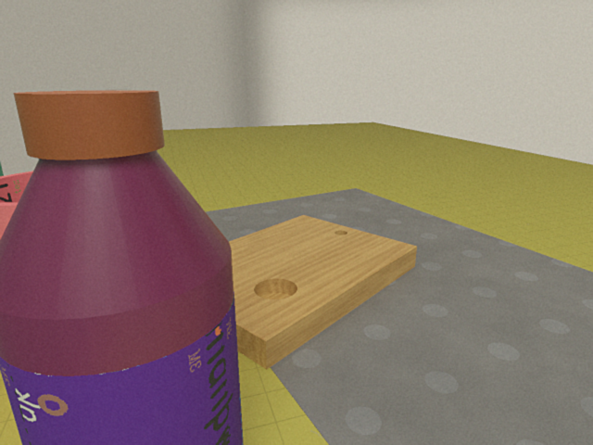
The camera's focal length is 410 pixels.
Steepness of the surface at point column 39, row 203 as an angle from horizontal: 58°
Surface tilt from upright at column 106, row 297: 32°
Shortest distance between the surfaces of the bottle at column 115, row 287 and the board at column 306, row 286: 49 mm
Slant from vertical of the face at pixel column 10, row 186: 0°
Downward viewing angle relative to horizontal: 19°
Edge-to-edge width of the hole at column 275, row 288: 27 mm
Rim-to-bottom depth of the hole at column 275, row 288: 10 mm
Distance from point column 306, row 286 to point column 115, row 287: 177 mm
